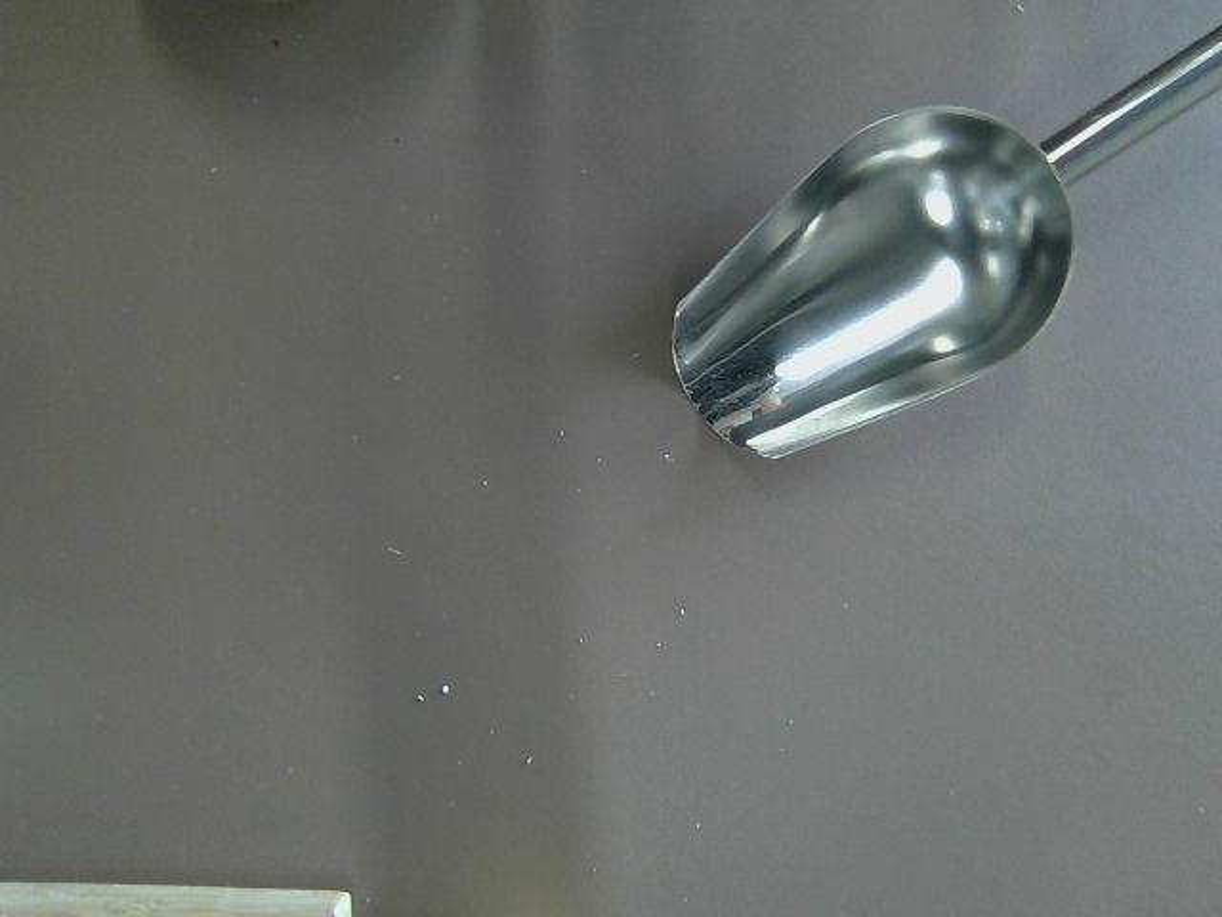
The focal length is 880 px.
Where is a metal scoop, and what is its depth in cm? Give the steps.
Location: (909, 266)
Edge pixels: (876, 124), (1045, 318)
Size in pixels = sqrt((1045 - 876)**2 + (318 - 124)**2) = 257 px
True size ~ 9.1 cm
Depth = focal length * true size / size in pixels = 880 * 9.1 / 257 = 31.2 cm
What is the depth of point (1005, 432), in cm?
34.9
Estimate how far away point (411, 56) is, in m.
0.361
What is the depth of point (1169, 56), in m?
0.343
